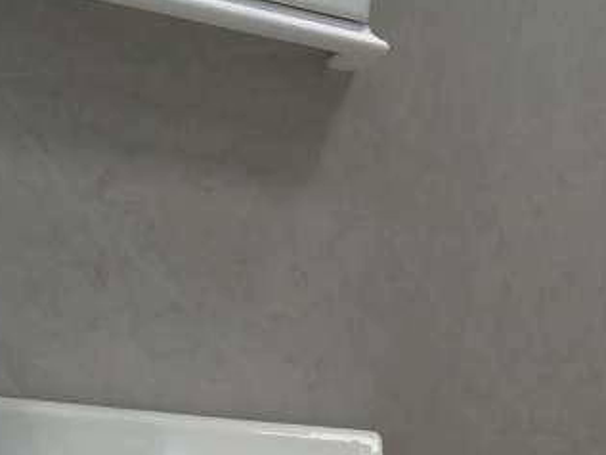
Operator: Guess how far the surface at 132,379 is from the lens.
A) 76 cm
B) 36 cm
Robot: A
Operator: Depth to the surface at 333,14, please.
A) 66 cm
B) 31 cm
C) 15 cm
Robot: A
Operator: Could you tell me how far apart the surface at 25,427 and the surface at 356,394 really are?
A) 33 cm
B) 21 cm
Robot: A
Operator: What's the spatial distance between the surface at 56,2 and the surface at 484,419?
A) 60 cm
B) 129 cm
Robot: A
